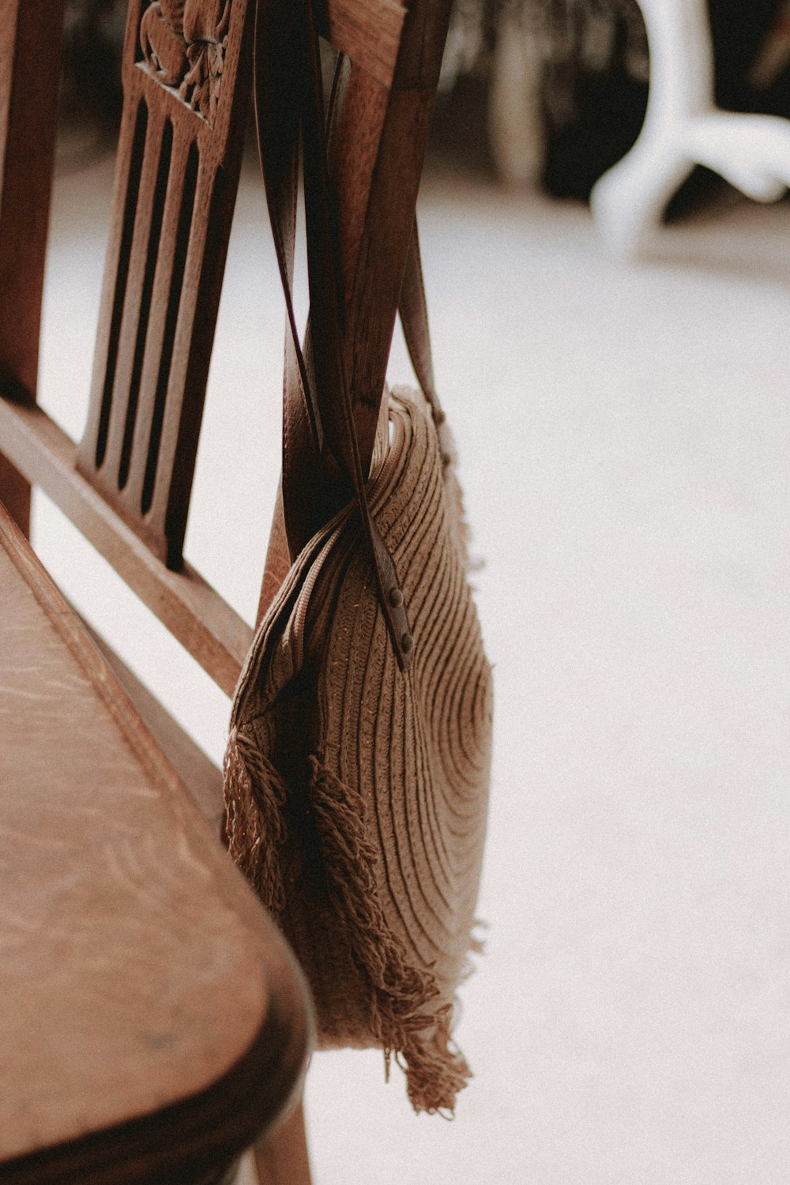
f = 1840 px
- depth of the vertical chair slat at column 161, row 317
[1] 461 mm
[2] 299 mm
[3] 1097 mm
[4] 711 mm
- 4
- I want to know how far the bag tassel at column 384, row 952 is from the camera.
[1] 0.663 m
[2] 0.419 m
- 1
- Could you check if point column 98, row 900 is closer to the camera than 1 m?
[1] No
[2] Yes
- 2
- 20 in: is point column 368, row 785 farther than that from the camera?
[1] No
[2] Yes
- 2
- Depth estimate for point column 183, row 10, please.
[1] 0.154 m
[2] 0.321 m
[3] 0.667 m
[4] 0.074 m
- 3
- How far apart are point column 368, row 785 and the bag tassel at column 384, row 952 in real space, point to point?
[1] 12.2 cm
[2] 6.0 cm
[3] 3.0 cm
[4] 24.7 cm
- 2
